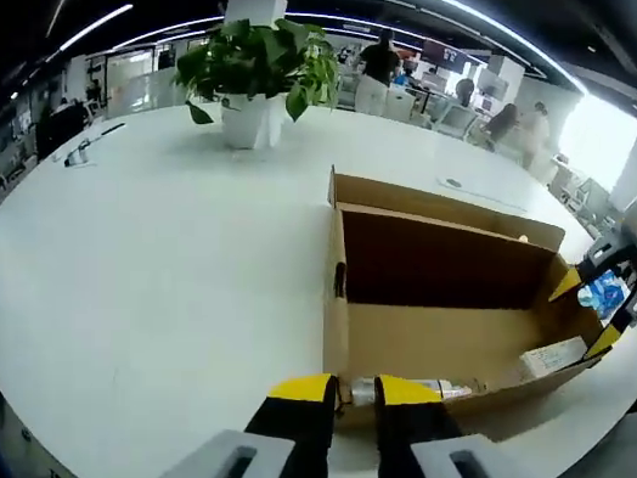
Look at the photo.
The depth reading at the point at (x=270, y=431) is 6.0 centimetres.
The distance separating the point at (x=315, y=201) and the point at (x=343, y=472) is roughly 34.8 centimetres.
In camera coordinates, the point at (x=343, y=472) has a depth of 12.7 centimetres.
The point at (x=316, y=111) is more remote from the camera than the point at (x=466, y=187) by 35.7 centimetres.
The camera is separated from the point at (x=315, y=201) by 39.3 centimetres.
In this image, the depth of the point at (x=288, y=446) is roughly 5.2 centimetres.
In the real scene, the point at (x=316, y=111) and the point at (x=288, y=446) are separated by 100.5 centimetres, point to point.
